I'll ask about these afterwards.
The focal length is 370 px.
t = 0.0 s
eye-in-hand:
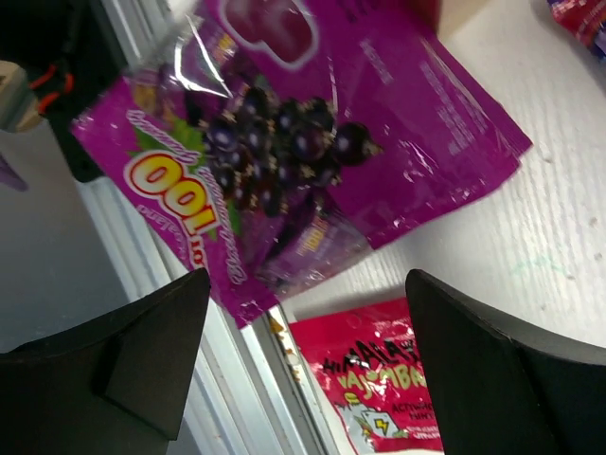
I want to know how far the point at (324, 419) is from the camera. Approx. 24.9 cm.
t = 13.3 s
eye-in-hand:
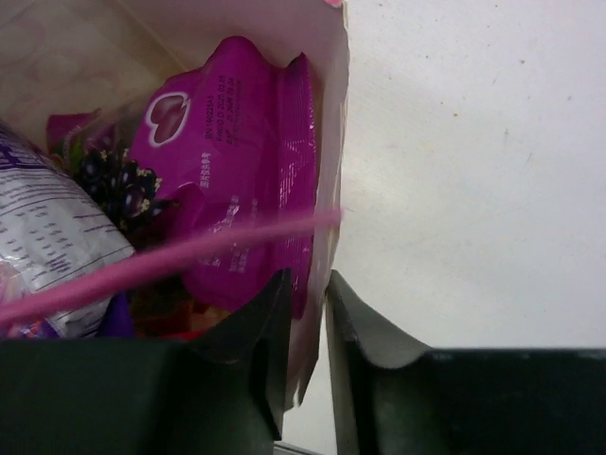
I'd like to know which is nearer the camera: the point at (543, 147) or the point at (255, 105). The point at (255, 105).
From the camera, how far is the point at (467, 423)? Approx. 3.0 cm.
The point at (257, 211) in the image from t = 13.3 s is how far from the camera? Approx. 16.3 cm.
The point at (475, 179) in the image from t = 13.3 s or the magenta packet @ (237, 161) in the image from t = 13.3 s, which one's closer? The magenta packet @ (237, 161) in the image from t = 13.3 s.
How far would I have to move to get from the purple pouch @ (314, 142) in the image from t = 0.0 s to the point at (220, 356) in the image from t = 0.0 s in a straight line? Approx. 18.4 cm.
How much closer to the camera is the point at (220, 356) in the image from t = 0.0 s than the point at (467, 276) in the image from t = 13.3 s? 17.9 cm.
